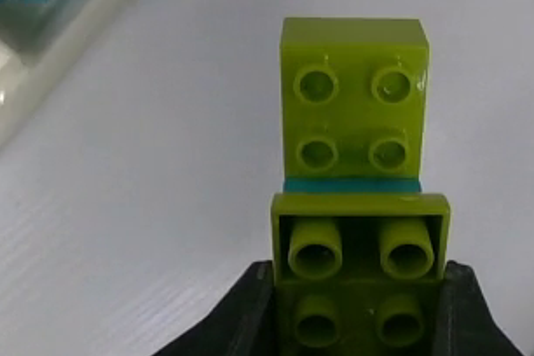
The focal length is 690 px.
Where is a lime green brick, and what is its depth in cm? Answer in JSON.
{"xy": [353, 72], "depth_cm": 12.5}
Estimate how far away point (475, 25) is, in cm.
35.0
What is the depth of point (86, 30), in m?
0.187
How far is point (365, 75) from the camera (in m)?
0.126
